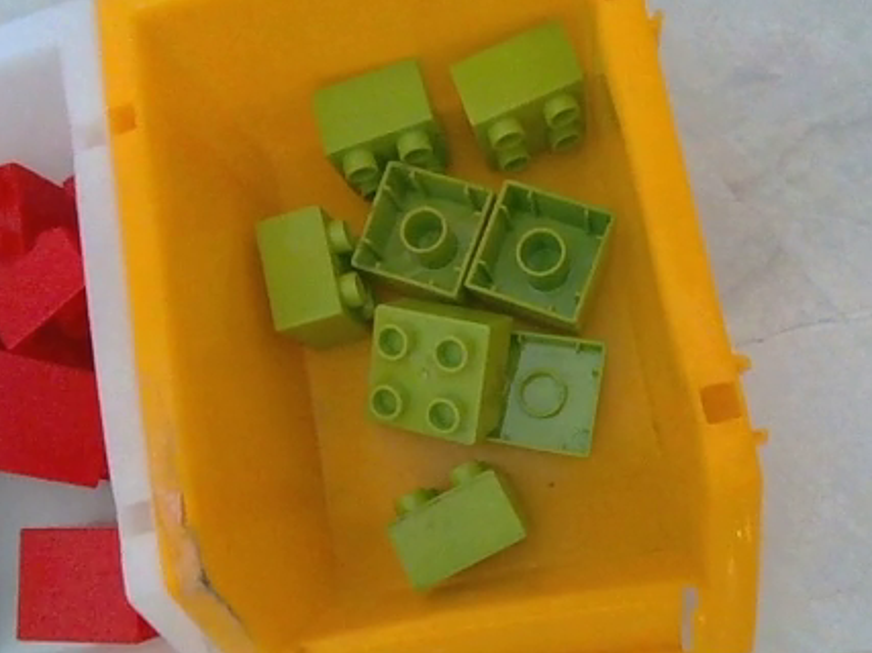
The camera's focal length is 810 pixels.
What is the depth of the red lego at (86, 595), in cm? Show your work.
Physical size ≈ 3.1 cm
Edges: (86, 529), (86, 641)
Size in the image = 641 − 529 = 112 px
Distance = focal length × physical size ÷ size in the image = 810 × 3.1 ÷ 112 = 22.4 cm
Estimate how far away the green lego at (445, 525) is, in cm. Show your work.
Physical size ≈ 3.3 cm
Edges: (396, 551), (511, 492)
Size in the image = √((511 − 396)² + (551 − 492)²) = 129 px
Distance = focal length × physical size ÷ size in the image = 810 × 3.3 ÷ 129 = 20.7 cm
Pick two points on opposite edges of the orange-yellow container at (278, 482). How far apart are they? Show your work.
Physical size ≈ 12.0 cm
Edges: (135, 339), (705, 261)
Size in the image = √((705 − 135)² + (339 − 261)²) = 575 px
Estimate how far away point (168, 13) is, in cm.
18.4
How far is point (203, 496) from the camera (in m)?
0.171
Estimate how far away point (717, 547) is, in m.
0.161
